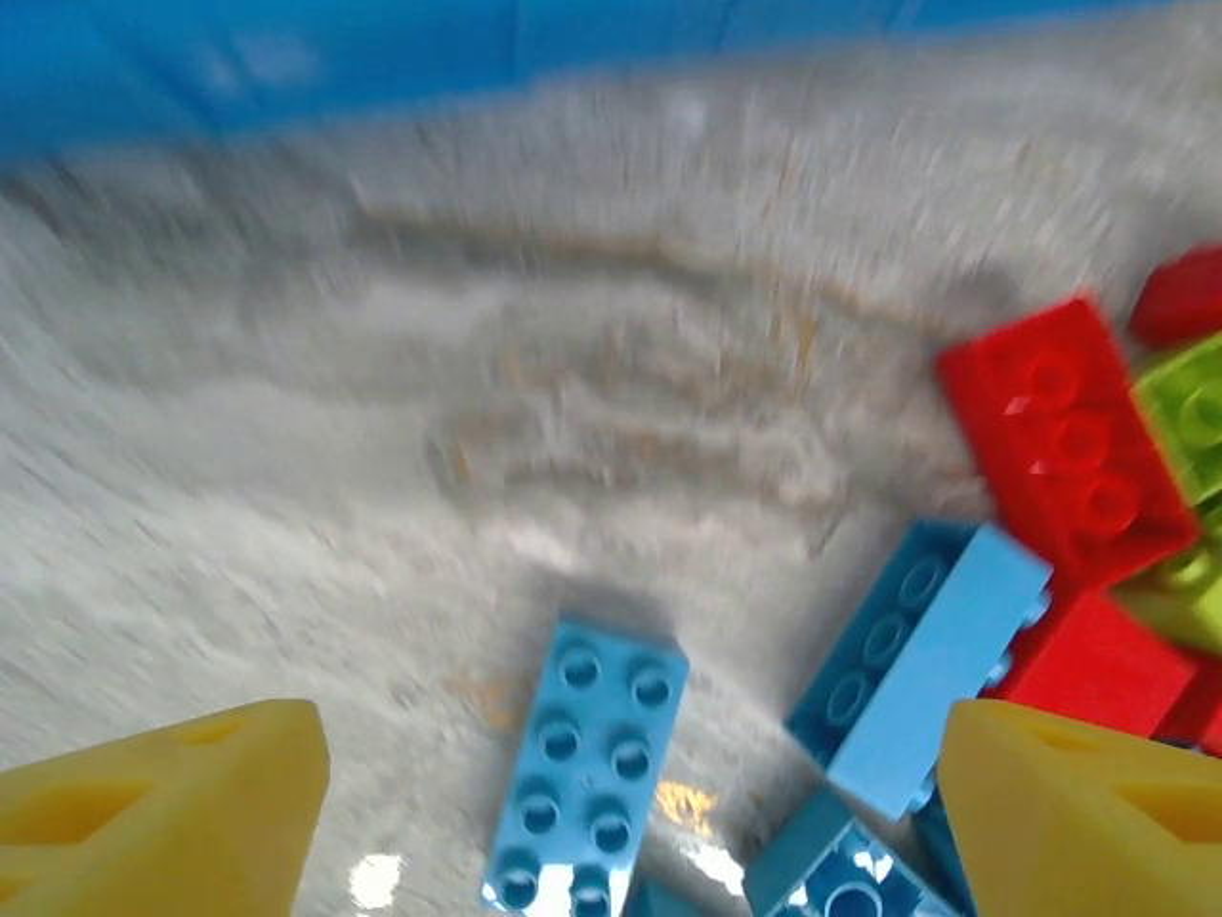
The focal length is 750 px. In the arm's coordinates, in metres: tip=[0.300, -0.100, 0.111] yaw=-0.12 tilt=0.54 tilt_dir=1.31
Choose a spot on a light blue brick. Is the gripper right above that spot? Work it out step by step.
Light blue brick: pixel (825, 868)
Spot straight below the gripper: (604, 646)
Gap right in the picture ≈ 0.049 m
Gap up in the picture ≈ -0.050 m
Picture right, in the arm's axes = (cos(yaw), sin(yaw)) = (cos(-0.12), sin(-0.12)) = (0.993, -0.120)
Picture up, in the arm's axes = (-sin(yaw), cos(yaw)) = (0.120, 0.993)
Move = gap right * picture right + gap up * picture up = 0.049 * (0.993, -0.120) + (-0.050) * (0.120, 0.993) = (0.043, -0.056) m
New position = tip + move = (0.300, -0.100) + (0.043, -0.056) = (0.343, -0.156) m
Distance to move = sqrt(0.043^2 + (-0.056)^2) = 0.071 m
Lined up (within 0.02 m)? 0.071 >= 0.02, so no
